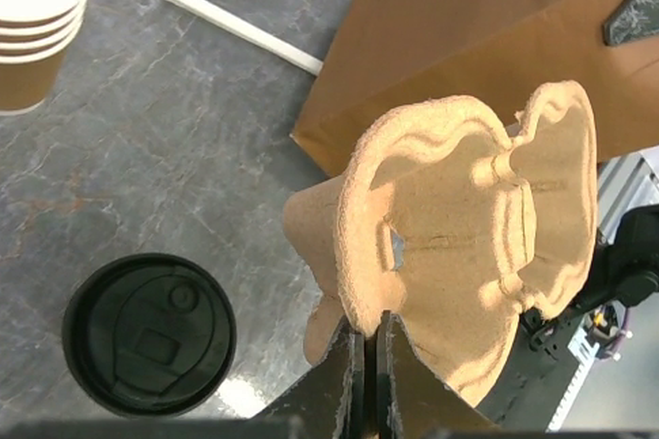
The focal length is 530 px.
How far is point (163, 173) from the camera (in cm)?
40.4
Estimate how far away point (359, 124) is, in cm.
40.8
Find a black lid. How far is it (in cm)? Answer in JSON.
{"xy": [148, 324], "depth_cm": 27.2}
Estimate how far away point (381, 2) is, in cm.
46.2
